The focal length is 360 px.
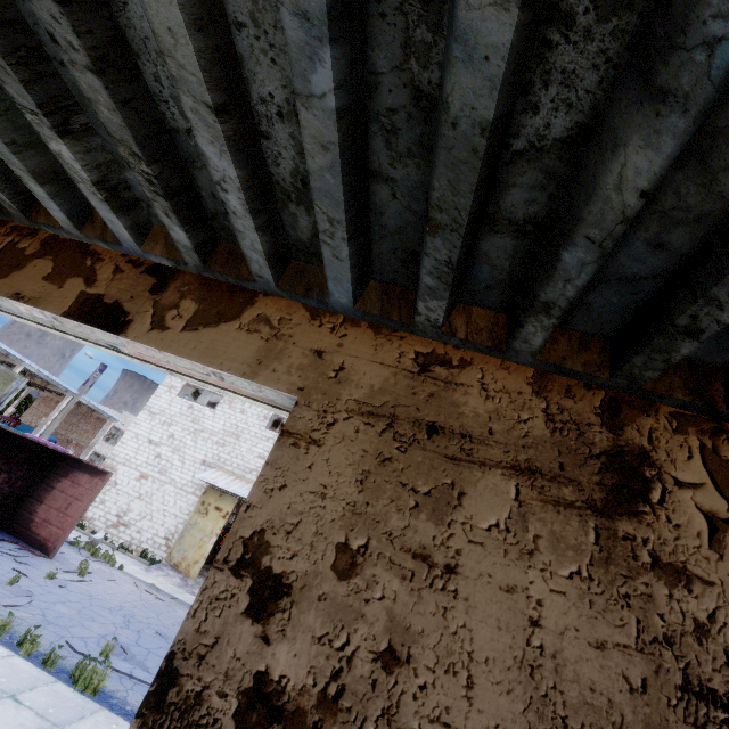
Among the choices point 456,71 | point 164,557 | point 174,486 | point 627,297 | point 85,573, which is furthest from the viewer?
point 174,486

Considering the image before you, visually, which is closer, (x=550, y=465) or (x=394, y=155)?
(x=394, y=155)

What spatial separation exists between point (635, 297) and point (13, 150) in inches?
134

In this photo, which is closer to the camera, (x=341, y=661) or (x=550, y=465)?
(x=341, y=661)

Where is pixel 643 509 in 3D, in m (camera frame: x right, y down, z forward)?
(1.25, 0.65, 1.64)

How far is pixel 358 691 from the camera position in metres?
1.35

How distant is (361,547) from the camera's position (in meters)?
1.60

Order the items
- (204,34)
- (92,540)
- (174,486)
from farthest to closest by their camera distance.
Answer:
(174,486)
(92,540)
(204,34)

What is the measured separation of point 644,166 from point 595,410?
122 cm

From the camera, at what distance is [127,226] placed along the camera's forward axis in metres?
2.35

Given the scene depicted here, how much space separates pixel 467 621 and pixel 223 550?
106 cm

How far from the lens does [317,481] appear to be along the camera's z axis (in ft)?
5.74

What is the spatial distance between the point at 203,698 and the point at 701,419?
8.36ft

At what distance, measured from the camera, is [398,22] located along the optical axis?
113 centimetres

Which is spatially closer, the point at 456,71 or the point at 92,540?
the point at 456,71

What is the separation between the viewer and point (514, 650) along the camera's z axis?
55.1 inches

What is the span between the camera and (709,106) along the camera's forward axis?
92cm

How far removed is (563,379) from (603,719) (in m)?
1.38

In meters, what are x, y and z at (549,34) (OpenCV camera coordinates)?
(0.53, -0.94, 1.04)

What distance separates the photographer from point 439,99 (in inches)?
48.8

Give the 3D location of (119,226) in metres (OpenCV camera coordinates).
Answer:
(-1.58, -0.89, 2.34)

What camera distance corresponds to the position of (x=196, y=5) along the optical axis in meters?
1.20

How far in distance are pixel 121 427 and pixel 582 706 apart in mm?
55453
